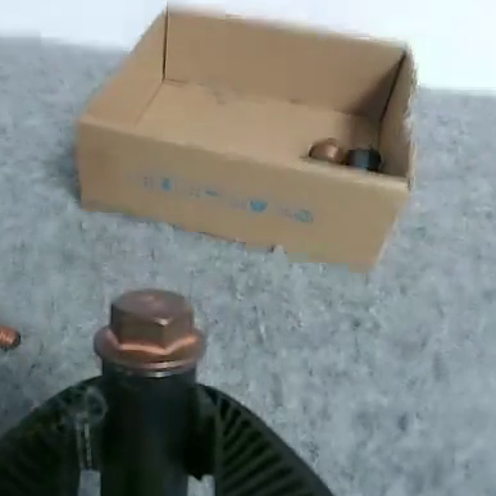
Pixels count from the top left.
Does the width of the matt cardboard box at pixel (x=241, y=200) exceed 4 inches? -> Yes
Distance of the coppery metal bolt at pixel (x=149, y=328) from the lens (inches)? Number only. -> 4.3
